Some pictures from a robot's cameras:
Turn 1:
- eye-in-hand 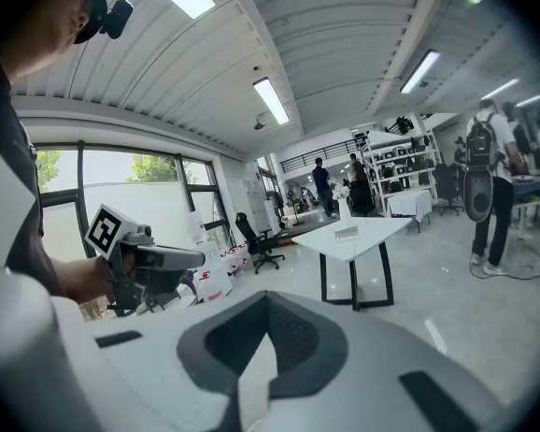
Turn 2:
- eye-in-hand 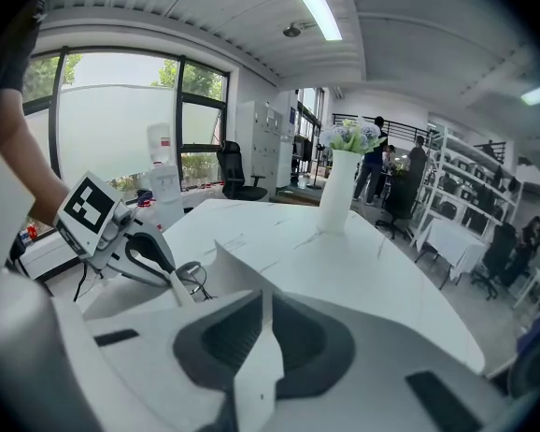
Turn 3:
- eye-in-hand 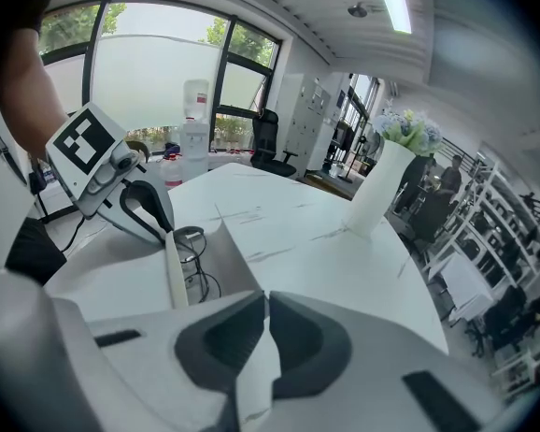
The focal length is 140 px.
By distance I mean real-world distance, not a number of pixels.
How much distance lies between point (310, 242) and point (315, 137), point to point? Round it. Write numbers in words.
two hundred ninety-eight centimetres
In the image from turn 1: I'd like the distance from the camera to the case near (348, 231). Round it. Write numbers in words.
eighty-eight centimetres
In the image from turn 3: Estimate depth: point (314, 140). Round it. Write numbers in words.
two hundred sixty-one centimetres
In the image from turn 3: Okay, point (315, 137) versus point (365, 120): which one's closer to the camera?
point (315, 137)
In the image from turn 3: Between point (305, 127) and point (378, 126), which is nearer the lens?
point (378, 126)
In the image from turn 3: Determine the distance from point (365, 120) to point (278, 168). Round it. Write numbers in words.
five hundred thirteen centimetres
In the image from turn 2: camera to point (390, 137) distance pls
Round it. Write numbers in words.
four hundred sixty-one centimetres
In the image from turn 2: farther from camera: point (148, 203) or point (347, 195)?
point (148, 203)
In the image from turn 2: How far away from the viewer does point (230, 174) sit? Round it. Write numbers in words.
one hundred ninety-four centimetres
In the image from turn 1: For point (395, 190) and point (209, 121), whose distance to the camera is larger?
point (395, 190)
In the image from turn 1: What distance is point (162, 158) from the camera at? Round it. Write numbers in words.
two hundred eight centimetres
